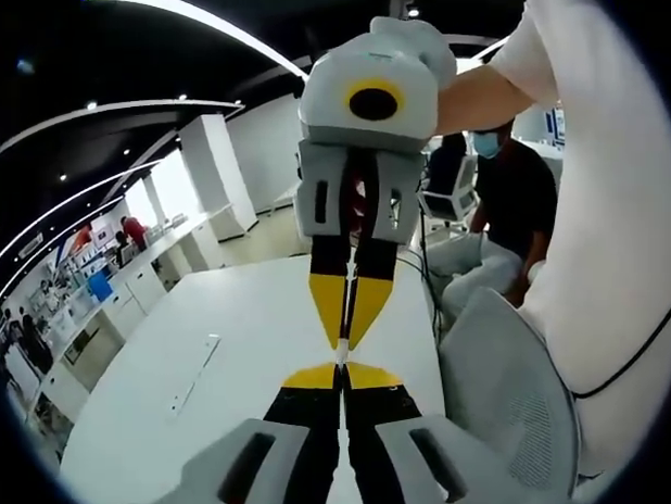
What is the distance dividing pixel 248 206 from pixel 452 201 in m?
3.975

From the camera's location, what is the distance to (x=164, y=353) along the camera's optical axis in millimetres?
564

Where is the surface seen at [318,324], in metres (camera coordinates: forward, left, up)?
(0.562, 0.043, -0.183)

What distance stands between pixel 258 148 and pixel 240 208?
1417 mm

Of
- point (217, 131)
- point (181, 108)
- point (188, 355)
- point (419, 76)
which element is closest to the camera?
point (419, 76)

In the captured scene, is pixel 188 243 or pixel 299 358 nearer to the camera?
pixel 299 358

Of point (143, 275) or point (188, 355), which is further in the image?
point (143, 275)

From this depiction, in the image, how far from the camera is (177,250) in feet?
9.851

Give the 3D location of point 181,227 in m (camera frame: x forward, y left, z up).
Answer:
(3.159, 2.531, 0.411)

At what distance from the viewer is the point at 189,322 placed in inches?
27.67

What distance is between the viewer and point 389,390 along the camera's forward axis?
77 millimetres

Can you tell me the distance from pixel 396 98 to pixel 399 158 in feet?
0.158

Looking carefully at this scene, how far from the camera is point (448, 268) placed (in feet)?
3.253

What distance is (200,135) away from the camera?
11.106ft

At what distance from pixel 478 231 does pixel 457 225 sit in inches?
50.84

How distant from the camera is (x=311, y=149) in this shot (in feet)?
0.451

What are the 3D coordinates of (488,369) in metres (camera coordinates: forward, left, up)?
(0.254, -0.228, -0.176)

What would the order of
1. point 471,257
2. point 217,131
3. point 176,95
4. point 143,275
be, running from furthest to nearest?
point 217,131
point 176,95
point 143,275
point 471,257

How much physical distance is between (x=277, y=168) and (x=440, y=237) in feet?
12.251

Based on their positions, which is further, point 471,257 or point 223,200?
point 223,200

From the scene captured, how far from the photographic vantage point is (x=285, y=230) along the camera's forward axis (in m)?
3.691

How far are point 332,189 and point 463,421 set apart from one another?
383 mm

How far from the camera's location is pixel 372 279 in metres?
0.135
